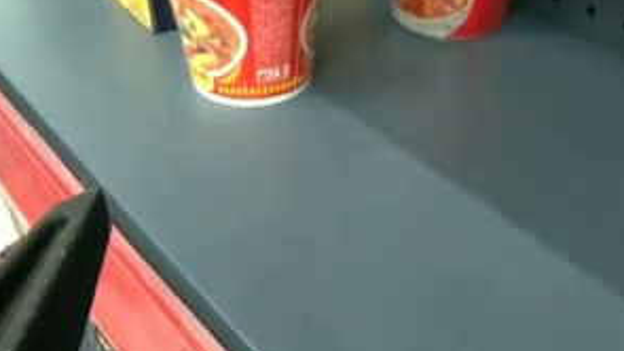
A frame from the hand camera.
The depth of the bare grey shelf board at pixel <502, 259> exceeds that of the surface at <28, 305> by 191 mm.
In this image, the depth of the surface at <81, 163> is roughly 337 mm.
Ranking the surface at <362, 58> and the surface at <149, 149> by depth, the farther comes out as the surface at <362, 58>.
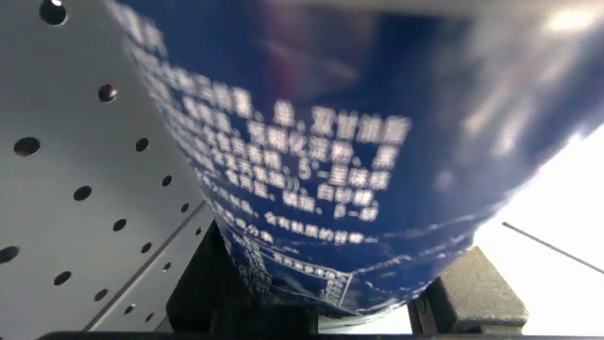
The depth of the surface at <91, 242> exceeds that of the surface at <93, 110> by 21 mm.
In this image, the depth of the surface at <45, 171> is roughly 91 mm.
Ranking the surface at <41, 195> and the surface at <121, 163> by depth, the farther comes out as the surface at <121, 163>.
